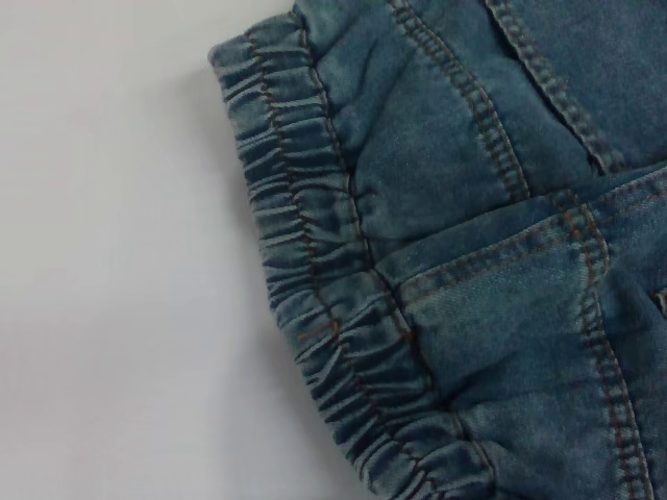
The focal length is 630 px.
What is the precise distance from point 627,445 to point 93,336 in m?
0.222

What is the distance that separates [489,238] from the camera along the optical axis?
0.857 ft

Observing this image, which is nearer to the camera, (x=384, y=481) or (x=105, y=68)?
(x=384, y=481)

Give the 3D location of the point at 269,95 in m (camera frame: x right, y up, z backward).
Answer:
(-0.025, 0.070, -0.281)

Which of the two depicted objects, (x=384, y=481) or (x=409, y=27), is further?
(x=409, y=27)

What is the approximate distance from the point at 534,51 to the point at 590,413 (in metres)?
0.165

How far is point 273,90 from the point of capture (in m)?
0.281

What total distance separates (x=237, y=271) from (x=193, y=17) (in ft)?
0.424

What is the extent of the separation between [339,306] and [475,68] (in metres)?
0.129

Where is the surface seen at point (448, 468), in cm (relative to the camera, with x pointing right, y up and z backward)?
(4.7, -8.4, -24.8)

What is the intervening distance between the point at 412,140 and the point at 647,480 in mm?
169

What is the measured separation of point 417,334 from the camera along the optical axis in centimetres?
25.6

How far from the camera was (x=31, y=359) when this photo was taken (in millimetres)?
264

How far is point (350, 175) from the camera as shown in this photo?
0.913ft

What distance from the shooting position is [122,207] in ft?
0.927

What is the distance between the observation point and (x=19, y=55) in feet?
1.000

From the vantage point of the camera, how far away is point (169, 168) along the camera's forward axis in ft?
0.943

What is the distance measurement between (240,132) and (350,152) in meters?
0.049

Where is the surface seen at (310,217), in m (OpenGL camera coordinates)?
(-0.007, 0.015, -0.273)

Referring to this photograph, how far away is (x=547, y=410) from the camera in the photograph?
10.07 inches

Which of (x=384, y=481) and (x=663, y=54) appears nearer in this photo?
(x=384, y=481)
